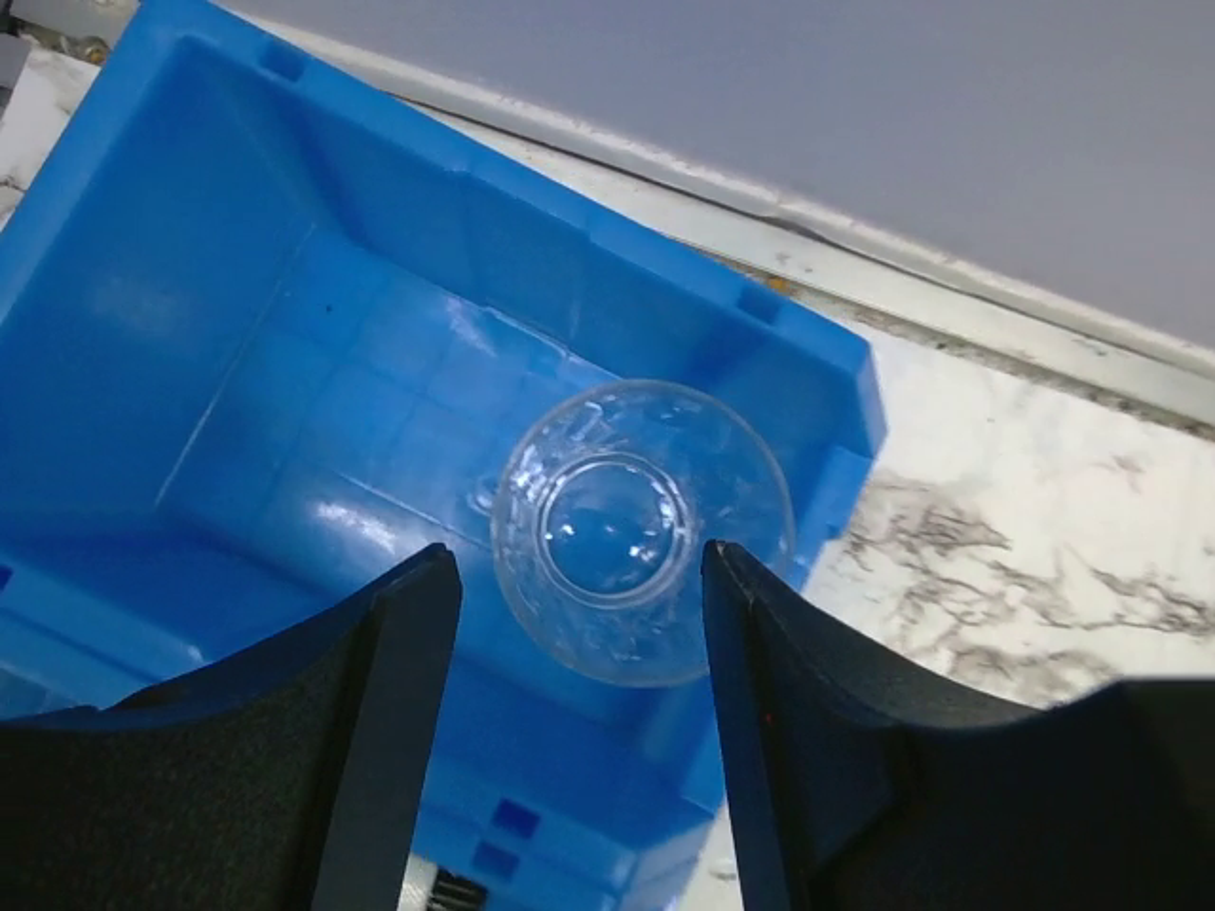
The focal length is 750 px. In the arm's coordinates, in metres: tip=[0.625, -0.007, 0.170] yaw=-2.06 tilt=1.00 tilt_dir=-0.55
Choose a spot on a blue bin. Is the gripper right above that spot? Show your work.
Blue bin: pixel (297, 308)
Going straight down, the gripper lands at: (557, 559)
Offset right in the image ≈ -0.101 m
Offset up in the image ≈ 0.096 m
Image right, in the arm's axes = (cos(yaw), sin(yaw)) = (cos(-2.06), sin(-2.06)) = (-0.470, -0.883)
Image up, in the arm's axes = (-sin(yaw), cos(yaw)) = (0.883, -0.470)
Move = offset right × image right + offset up × image up = -0.101 × (-0.470, -0.883) + 0.096 × (0.883, -0.470) = (0.132, 0.044) m
Goal = tip + move = (0.625, -0.007) + (0.132, 0.044) = (0.757, 0.037) m
Length of the move = √(0.132² + 0.044²) = 0.139 m
Lined up (within 0.02 m)? 0.139 ≥ 0.02, so no
